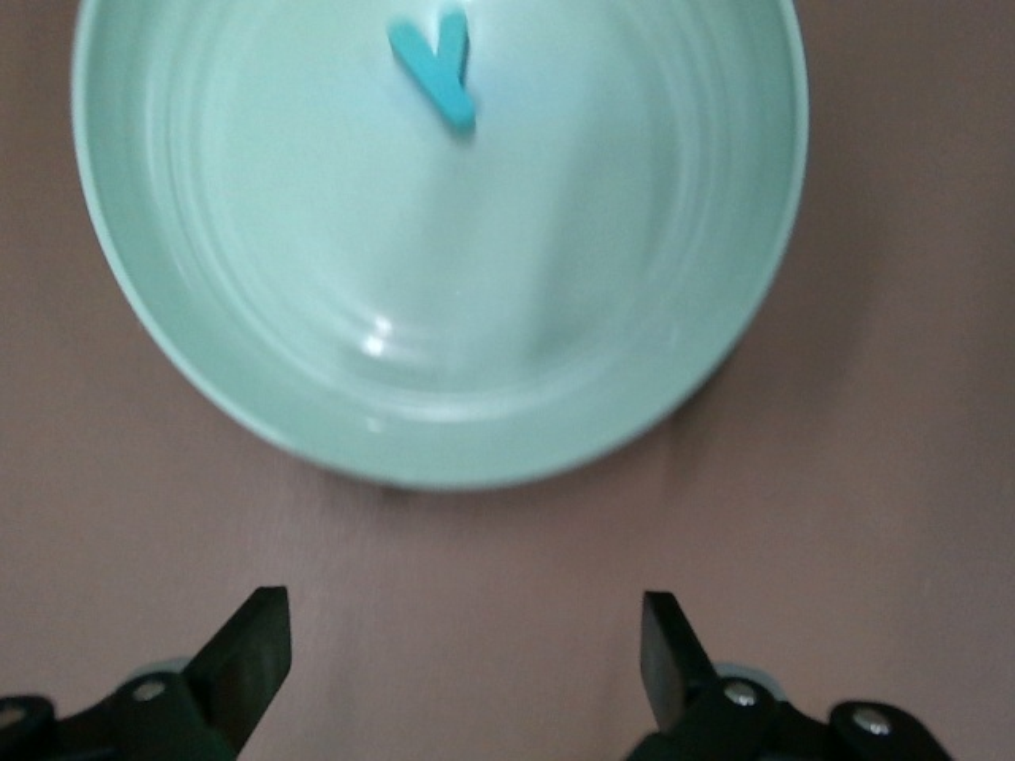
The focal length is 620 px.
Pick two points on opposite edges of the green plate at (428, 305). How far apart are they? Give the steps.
Actual size ≈ 18.7 cm
Opposite edges: (102, 244), (785, 244)
Apparent size = 785 − 102 = 683 px
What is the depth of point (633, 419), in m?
0.176
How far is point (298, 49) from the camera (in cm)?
18.0
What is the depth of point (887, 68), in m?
0.191
